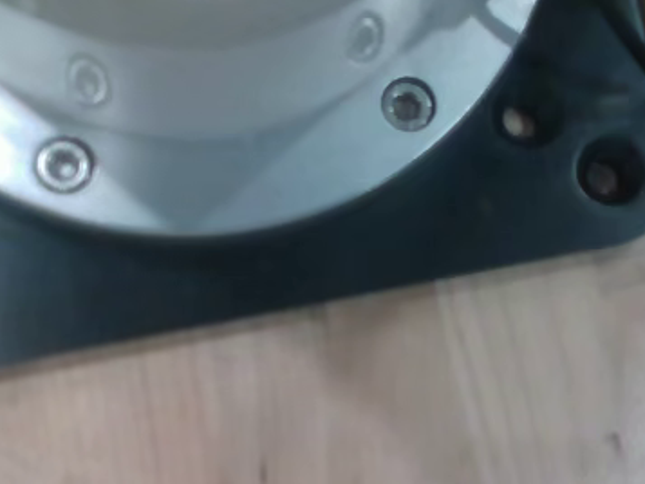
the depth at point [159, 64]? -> 14.5 cm
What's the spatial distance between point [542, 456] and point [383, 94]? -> 6.5 cm
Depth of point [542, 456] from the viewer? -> 18.2 cm
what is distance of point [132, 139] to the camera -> 16.8 cm
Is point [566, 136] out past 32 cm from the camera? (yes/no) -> no
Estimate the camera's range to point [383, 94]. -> 17.3 cm
